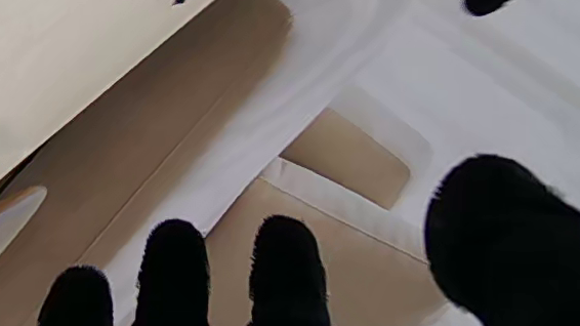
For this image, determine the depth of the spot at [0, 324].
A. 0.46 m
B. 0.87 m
A. 0.46 m
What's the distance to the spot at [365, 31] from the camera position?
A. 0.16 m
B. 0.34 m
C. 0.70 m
C. 0.70 m
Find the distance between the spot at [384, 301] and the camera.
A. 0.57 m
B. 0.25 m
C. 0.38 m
A. 0.57 m
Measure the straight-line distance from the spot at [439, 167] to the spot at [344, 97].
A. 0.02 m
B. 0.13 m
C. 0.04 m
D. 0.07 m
B. 0.13 m
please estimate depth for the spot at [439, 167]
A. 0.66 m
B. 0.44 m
A. 0.66 m
